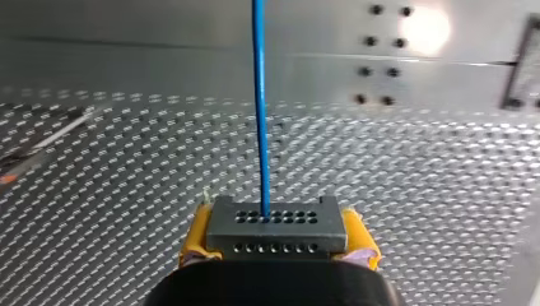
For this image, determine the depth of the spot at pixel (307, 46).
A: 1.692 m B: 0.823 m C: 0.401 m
C
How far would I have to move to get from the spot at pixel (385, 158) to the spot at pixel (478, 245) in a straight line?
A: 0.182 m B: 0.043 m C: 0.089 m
A
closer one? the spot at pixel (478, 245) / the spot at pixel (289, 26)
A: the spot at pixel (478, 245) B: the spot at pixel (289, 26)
B
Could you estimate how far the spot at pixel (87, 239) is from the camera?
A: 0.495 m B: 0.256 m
A
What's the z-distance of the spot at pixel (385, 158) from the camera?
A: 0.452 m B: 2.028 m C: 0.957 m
A
